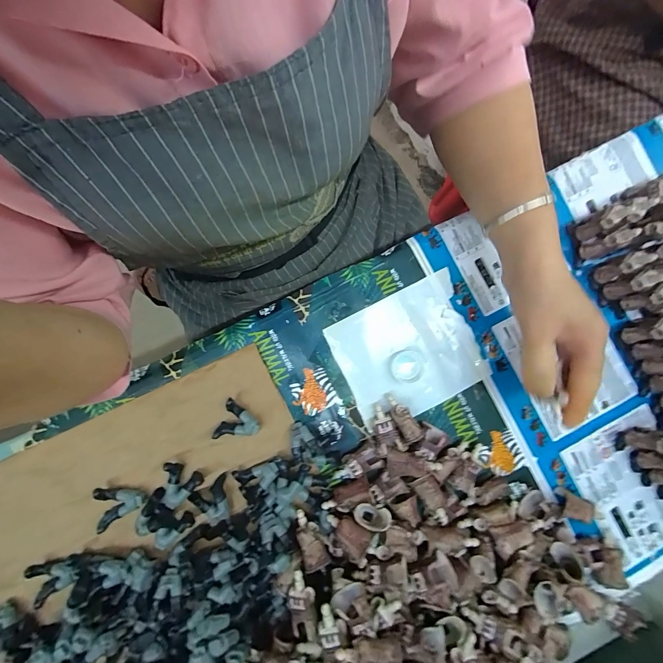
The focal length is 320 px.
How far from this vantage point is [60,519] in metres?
0.30

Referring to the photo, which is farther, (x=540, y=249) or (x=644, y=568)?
(x=644, y=568)

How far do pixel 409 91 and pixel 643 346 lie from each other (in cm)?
33.5

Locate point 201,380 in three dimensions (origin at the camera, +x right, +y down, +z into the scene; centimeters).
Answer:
(-12.8, 4.9, 32.2)

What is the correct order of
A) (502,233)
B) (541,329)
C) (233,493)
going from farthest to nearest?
(233,493) → (502,233) → (541,329)

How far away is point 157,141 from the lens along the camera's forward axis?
17.8cm

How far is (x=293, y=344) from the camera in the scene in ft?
1.08

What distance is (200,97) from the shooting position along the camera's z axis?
0.17 metres

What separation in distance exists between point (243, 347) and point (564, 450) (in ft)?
1.14

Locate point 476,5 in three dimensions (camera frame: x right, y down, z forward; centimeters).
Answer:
(10.4, -23.4, 23.4)

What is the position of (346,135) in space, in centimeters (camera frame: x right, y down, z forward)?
(1.1, -13.8, 22.8)

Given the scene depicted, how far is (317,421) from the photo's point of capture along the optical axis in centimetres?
32.8

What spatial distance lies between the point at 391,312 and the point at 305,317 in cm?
8.9

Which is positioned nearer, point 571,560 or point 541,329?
point 541,329

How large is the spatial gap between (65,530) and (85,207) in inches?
11.92

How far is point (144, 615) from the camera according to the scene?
0.28 m

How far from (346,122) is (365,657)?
0.40 metres

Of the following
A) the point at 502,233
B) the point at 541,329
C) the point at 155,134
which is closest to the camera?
the point at 155,134

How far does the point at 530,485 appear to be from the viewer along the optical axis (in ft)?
1.10

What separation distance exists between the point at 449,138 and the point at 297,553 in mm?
414

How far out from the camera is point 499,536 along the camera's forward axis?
299mm

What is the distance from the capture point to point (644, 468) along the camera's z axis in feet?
1.07

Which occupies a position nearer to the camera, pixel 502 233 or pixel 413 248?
pixel 502 233
